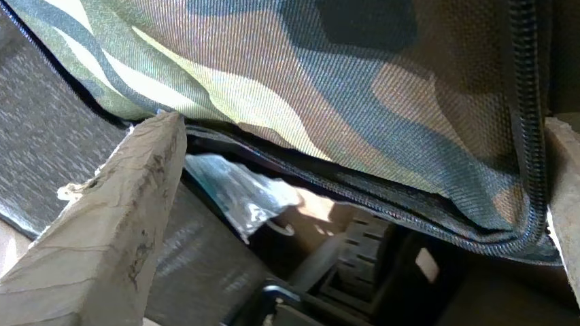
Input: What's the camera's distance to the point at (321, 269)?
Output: 56.5 centimeters.
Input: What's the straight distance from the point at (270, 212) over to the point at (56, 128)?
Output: 35.4 centimeters.
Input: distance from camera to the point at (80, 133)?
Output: 67.0 centimeters.
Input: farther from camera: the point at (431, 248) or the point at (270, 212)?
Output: The point at (270, 212).
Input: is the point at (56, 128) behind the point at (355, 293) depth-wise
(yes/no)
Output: Yes.
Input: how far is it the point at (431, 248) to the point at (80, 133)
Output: 52.4 centimeters.
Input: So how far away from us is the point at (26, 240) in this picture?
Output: 64.1 centimeters.
